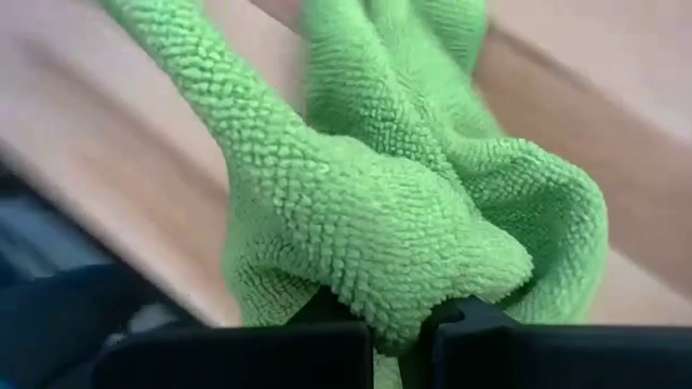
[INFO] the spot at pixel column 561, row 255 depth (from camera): 10 cm
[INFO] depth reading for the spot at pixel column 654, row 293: 14 cm
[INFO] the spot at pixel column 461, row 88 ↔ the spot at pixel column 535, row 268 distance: 7 cm
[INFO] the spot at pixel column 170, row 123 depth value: 19 cm
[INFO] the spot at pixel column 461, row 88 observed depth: 13 cm
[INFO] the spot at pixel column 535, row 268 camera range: 10 cm
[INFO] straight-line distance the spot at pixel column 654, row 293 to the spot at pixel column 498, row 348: 15 cm
